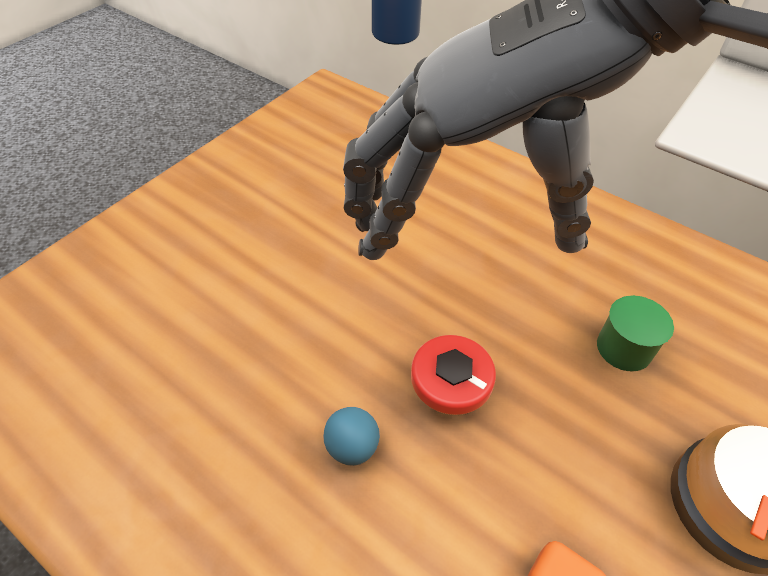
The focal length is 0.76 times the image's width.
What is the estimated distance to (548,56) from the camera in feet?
0.80

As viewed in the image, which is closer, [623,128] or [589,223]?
[589,223]

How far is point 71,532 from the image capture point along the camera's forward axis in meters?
0.41

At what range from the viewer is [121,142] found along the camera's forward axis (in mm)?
1867

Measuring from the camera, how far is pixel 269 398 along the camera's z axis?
18.88 inches

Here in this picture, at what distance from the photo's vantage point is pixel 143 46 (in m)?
2.24

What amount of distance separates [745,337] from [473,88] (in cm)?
41.4

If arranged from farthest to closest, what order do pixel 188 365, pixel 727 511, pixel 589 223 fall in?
pixel 188 365 > pixel 727 511 > pixel 589 223

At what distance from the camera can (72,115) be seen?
76.92 inches

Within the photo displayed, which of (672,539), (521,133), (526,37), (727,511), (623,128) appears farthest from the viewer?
(521,133)

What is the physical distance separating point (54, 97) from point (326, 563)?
6.979ft

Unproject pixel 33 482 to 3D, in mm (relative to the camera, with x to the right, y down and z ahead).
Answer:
(-259, 144, 433)

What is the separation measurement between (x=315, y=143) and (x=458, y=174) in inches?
6.81

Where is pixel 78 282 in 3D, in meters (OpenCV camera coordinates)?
(-0.288, -0.005, 0.553)

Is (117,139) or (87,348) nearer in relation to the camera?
(87,348)

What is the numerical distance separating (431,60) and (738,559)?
37.9 cm

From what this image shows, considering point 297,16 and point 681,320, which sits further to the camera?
point 297,16

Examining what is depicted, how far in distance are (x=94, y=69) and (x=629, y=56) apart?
2325 mm

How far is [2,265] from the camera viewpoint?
1536 mm

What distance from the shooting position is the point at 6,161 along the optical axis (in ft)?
5.91

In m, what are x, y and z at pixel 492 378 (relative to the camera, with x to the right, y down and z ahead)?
(0.084, 0.070, 0.451)

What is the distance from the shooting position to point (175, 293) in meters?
0.55

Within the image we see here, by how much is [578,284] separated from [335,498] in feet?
0.99
